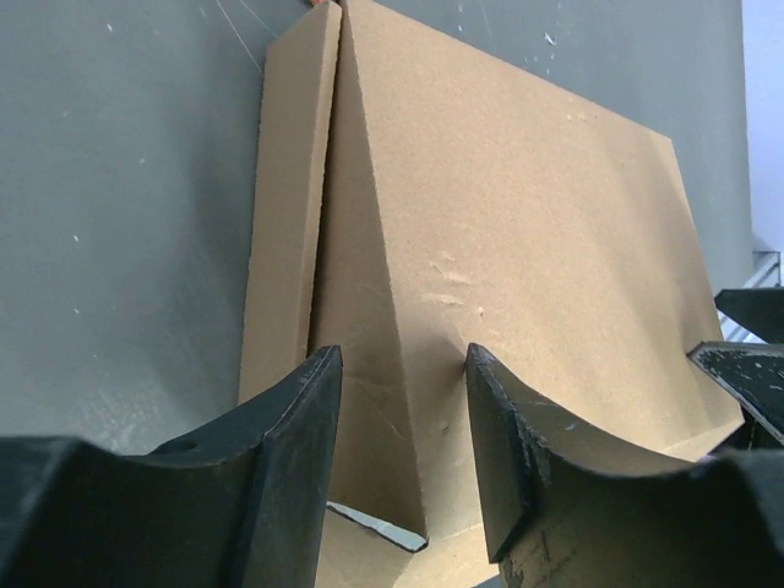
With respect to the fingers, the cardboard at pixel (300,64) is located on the left.
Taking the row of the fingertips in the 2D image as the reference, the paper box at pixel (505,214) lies above it.
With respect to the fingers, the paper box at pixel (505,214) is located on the right.
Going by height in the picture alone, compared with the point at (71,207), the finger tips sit lower.
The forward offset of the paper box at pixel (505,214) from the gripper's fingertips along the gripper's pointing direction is 6.1 centimetres.
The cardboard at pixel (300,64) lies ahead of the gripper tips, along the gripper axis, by 9.9 centimetres.
